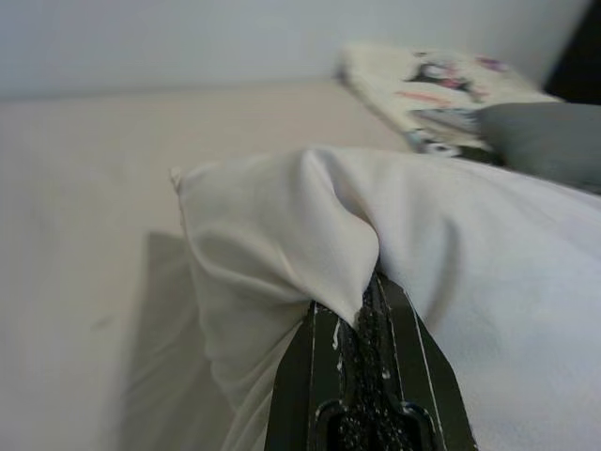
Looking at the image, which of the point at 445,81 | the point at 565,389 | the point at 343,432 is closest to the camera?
the point at 343,432

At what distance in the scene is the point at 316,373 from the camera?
71 millimetres

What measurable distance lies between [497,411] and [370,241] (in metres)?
0.048

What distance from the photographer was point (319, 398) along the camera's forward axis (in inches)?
2.63

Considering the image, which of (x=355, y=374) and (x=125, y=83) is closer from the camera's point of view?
(x=355, y=374)

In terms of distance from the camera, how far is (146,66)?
0.858m

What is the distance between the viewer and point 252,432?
86mm

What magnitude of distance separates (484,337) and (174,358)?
12.24 inches

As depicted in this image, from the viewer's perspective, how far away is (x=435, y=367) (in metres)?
0.071

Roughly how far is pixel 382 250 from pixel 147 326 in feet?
1.034

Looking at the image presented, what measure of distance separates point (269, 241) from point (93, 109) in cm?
84.2

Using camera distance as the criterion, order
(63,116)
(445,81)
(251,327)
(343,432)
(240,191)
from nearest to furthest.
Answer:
1. (343,432)
2. (251,327)
3. (240,191)
4. (63,116)
5. (445,81)

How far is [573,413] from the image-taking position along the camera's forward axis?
0.088 metres

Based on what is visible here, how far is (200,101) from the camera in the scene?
0.887 meters

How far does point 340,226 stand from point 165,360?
11.75 inches

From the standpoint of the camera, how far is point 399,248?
106 millimetres

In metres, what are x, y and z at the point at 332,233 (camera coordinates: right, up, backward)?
(0.008, -0.001, -0.100)

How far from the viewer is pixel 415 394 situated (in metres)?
0.066

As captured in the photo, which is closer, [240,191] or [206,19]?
[240,191]

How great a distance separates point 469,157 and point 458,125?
0.116 metres

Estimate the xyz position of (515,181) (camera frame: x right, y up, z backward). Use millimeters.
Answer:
(90, 20, -159)

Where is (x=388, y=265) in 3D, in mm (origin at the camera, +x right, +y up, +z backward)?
(23, -10, -104)

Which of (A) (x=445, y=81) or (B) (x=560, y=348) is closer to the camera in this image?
(B) (x=560, y=348)
